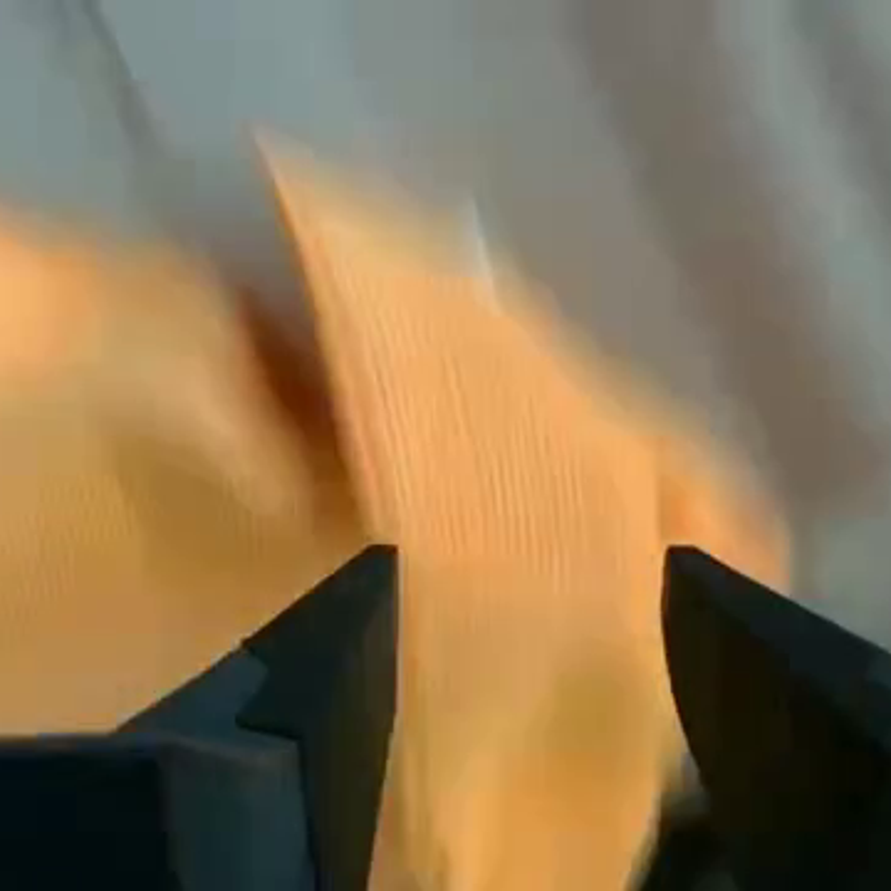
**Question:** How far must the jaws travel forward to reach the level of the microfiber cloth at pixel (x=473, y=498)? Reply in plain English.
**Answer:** The fingertips would come level with the microfiber cloth at pixel (x=473, y=498) after a forward move of 38 mm.

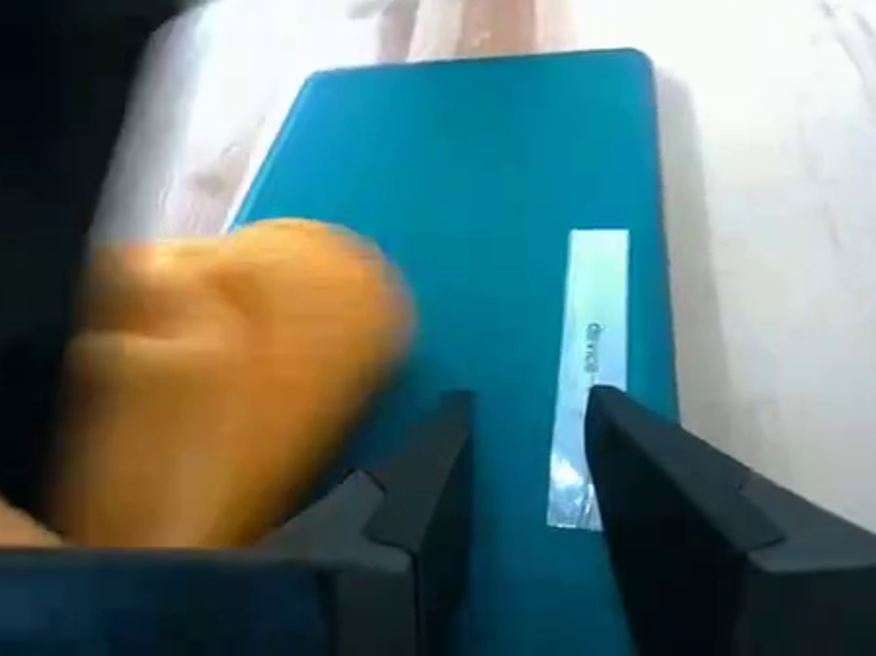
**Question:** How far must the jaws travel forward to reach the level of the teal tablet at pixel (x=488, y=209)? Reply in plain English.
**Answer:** The fingertips would come level with the teal tablet at pixel (x=488, y=209) after a forward move of 51 mm.

